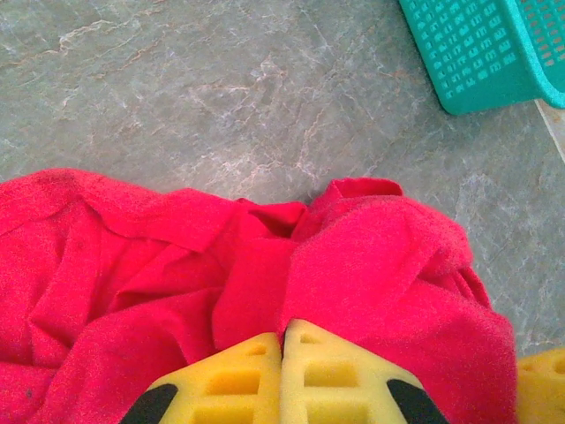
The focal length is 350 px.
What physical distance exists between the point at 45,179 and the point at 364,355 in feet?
0.640

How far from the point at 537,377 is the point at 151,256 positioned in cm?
19.8

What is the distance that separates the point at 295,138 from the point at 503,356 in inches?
8.00

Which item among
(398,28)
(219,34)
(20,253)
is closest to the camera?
(20,253)

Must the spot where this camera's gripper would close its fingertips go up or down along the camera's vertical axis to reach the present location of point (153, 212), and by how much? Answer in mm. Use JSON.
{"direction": "up", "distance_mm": 35}

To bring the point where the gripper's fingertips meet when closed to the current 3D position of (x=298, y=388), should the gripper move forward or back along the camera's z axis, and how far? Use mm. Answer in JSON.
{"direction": "back", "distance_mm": 33}

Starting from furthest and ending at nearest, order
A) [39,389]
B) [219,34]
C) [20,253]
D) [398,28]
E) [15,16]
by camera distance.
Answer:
[398,28] → [219,34] → [15,16] → [20,253] → [39,389]

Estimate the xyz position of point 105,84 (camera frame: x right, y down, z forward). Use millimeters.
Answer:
(-115, -86, 230)

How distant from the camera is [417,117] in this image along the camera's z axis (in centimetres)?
34.6

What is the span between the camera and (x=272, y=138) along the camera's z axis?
27.5 centimetres

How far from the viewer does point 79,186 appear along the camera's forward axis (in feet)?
0.646

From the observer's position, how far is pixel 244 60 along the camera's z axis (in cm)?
27.6

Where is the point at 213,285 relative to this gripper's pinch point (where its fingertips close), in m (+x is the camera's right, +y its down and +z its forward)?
(-0.042, 0.011, 0.123)

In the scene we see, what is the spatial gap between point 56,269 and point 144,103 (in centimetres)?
12.1

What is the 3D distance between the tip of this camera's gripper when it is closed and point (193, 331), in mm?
102

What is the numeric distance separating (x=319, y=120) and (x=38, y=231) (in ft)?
0.714

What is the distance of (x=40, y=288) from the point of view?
18.7 cm

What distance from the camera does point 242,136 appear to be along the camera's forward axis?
0.265 meters

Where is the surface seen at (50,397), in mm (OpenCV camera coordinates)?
(-107, 87, 162)

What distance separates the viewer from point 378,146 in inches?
12.53

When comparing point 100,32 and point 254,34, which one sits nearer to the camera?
point 100,32

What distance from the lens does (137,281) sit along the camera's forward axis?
0.659ft

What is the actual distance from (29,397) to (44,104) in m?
0.165

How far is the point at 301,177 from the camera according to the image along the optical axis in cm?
28.0

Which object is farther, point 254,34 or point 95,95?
point 254,34

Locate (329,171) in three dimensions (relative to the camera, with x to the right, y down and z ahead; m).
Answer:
(0.043, -0.034, 0.292)

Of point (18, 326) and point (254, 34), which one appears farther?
point (254, 34)
